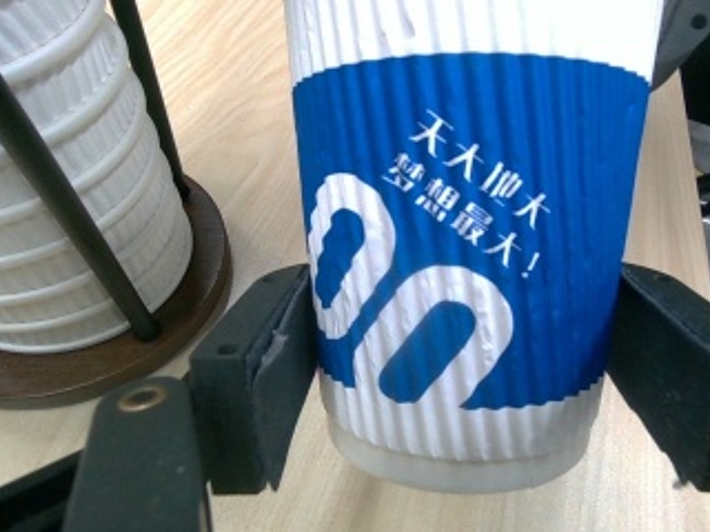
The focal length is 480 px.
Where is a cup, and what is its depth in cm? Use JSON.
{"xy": [471, 100], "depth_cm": 5.6}
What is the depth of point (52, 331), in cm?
14.3
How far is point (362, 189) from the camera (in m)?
0.064
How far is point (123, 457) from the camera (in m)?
0.051
